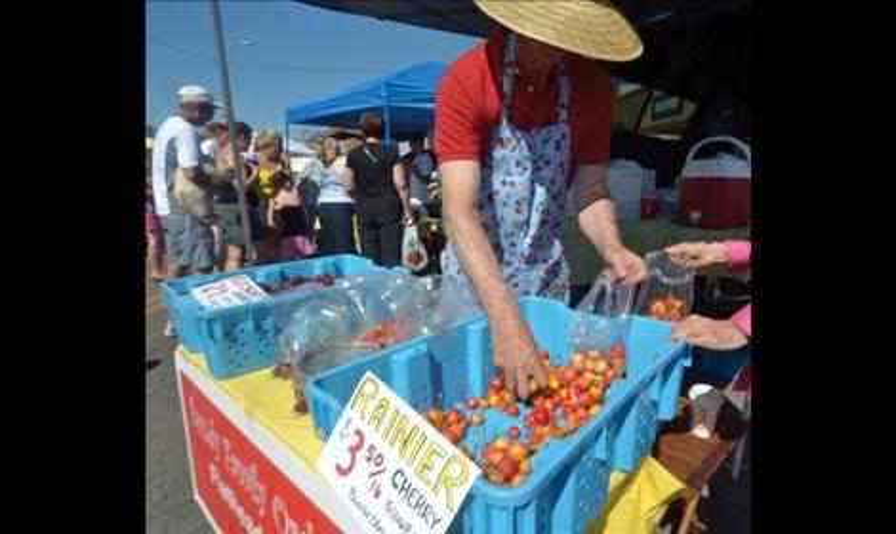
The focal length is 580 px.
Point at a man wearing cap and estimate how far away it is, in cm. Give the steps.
Location: (164, 170)
Edges: (172, 334), (185, 86)
Span in the image = √((185 - 172)² + (334 - 86)²) = 248 px
Actual span ≈ 146.6 cm
Depth = focal length × actual span / span in the image = 580 × 146.6 / 248 = 342.9 cm
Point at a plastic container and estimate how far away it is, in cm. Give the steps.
Location: (246, 321)
Edges: (182, 342), (403, 269)
Span in the image = √((403 - 182)² + (342 - 269)²) = 233 px
Actual span ≈ 67.5 cm
Depth = focal length × actual span / span in the image = 580 × 67.5 / 233 = 168.0 cm
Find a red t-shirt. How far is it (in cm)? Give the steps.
Location: (527, 107)
Edges: (435, 102), (612, 109)
Span in the image = √((612 - 435)² + (109 - 102)²) = 177 px
Actual span ≈ 49.2 cm
Depth = focal length × actual span / span in the image = 580 × 49.2 / 177 = 161.2 cm
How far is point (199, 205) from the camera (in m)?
3.377
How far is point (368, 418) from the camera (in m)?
1.169
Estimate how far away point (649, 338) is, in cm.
164.3
